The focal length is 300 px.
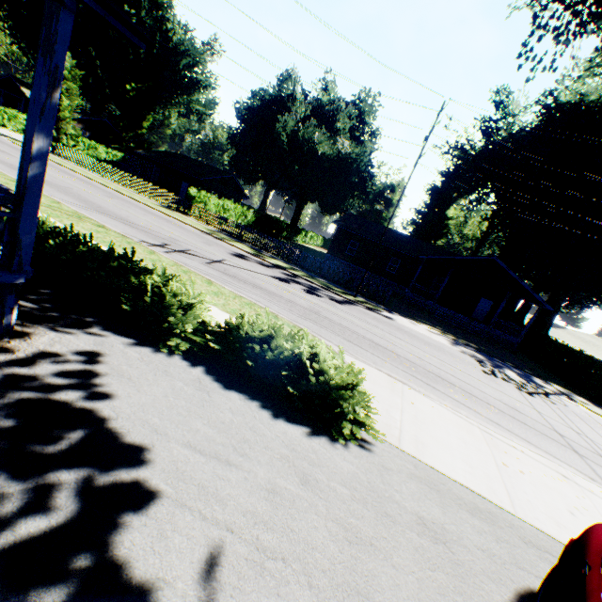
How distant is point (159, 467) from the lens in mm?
3449

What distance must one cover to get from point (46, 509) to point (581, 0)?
1801 centimetres

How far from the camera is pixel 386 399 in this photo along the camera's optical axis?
7.28m

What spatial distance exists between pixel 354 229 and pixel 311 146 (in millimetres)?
11408

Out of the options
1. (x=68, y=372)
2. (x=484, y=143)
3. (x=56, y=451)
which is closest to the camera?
(x=56, y=451)

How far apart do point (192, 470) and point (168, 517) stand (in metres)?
0.60

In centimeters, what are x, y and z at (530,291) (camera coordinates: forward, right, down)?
(2488, 1893, -82)

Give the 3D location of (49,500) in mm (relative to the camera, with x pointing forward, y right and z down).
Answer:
(2740, -2291, 1820)

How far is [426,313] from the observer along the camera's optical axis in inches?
1075

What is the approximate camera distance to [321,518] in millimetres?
3646

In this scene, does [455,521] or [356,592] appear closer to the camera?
[356,592]

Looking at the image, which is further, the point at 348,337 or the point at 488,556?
the point at 348,337

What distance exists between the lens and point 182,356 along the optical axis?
5758 millimetres

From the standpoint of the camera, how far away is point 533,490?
604 centimetres

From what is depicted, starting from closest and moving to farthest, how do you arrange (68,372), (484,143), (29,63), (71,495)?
(71,495) < (68,372) < (484,143) < (29,63)

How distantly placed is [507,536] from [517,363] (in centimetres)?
2008

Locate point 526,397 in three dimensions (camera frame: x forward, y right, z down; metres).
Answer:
(12.91, 9.67, 4.14)

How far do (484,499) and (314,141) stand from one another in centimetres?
3782

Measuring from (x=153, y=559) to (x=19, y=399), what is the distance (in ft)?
8.23

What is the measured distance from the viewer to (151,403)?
4.33 m

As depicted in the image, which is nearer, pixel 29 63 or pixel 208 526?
pixel 208 526

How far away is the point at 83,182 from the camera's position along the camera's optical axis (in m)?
21.2

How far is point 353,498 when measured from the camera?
414 centimetres
